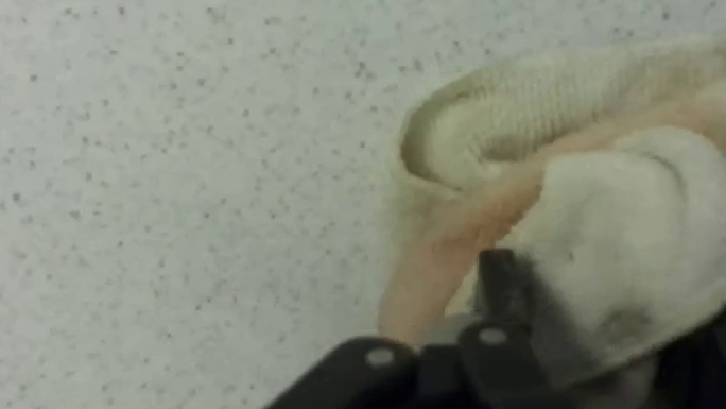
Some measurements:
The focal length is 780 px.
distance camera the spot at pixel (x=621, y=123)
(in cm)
17.0 cm from the camera.
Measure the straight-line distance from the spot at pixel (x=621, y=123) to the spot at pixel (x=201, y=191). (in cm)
The distance is about 11.1 cm.
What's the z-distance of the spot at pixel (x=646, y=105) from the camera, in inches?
Around 6.7 in.
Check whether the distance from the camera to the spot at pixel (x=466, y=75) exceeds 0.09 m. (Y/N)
Y
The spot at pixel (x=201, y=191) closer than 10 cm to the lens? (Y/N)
N
